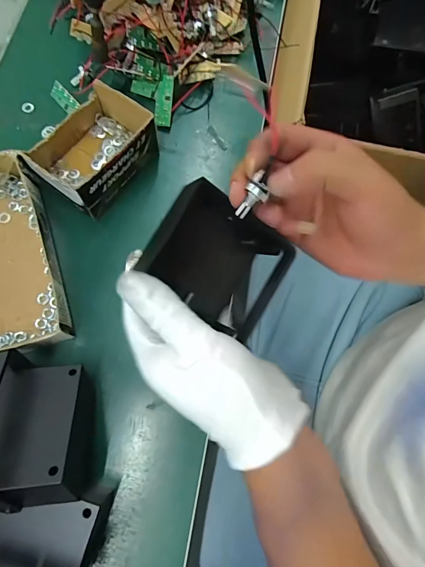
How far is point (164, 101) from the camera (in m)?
0.365
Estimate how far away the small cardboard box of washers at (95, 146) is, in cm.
33.3
